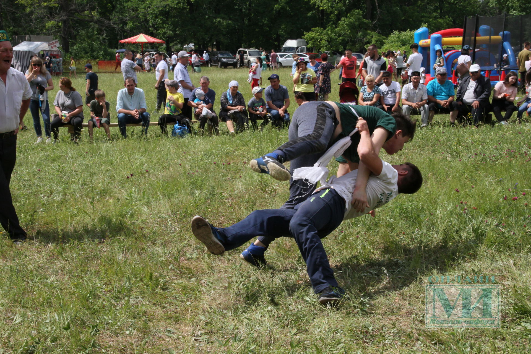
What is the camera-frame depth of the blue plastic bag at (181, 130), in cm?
930.5
